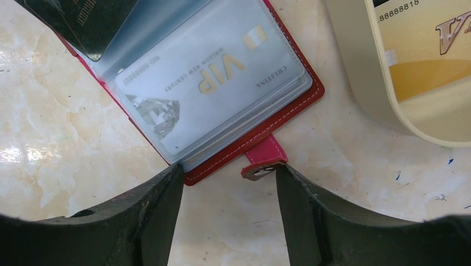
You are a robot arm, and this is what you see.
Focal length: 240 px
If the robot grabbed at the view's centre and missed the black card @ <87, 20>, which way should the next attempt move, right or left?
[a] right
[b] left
[b]
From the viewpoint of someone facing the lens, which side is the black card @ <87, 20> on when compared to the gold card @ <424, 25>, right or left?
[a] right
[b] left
[a]
